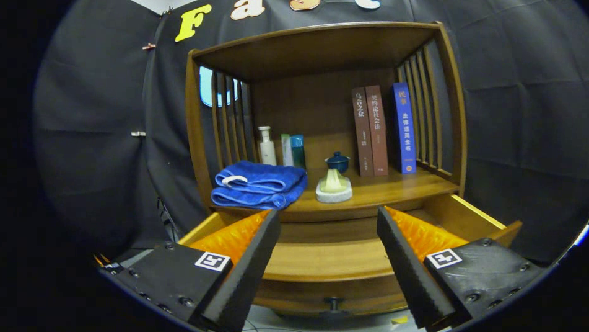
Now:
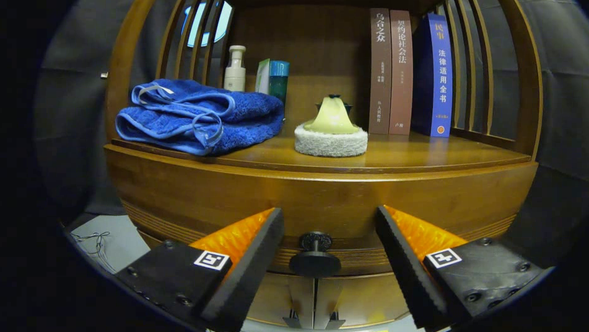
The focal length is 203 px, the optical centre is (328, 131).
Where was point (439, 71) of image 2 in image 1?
[403, 130]
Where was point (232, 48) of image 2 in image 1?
[261, 128]
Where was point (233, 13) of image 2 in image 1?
[250, 88]
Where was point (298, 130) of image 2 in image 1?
[317, 191]
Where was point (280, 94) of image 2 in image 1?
[301, 158]
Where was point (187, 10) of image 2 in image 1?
[220, 102]
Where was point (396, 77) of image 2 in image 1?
[374, 139]
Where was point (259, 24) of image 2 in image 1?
[271, 97]
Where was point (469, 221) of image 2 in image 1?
hidden
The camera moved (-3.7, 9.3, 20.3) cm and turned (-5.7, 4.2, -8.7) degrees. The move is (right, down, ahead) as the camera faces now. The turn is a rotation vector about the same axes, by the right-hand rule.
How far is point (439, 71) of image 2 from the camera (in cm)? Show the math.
Same point in image 1: (403, 130)
Lens distortion: too large to triangulate
Depth ≈ 29.9 cm
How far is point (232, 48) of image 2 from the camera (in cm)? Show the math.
Same point in image 1: (261, 128)
Lens distortion: too large to triangulate
Depth ≈ 34.6 cm
